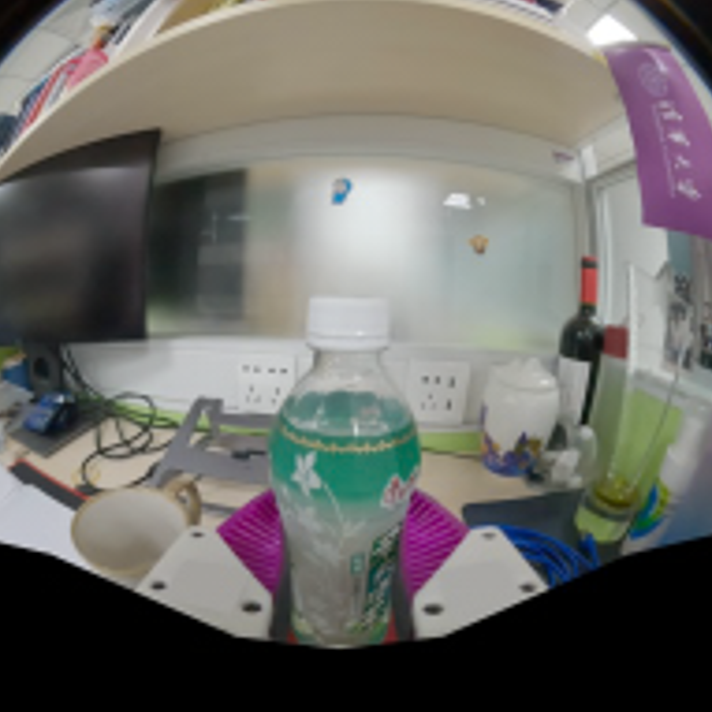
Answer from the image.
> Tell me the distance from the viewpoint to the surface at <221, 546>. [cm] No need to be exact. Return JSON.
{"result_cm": 9}
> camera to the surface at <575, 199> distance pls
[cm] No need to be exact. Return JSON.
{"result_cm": 37}
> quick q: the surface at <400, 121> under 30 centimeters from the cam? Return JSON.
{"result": false}
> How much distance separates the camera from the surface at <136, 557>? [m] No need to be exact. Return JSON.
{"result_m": 0.17}
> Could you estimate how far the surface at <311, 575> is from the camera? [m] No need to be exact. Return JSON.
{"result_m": 0.11}
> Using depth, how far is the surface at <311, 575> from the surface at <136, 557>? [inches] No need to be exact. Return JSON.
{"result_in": 7}
